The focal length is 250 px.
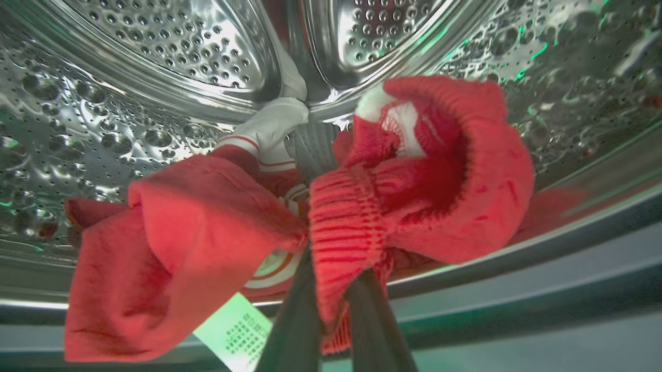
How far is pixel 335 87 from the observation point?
1.061 ft

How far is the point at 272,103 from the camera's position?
1.015 feet

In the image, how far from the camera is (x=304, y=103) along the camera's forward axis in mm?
334

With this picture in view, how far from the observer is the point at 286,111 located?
0.31 meters

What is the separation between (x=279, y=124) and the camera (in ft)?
0.96
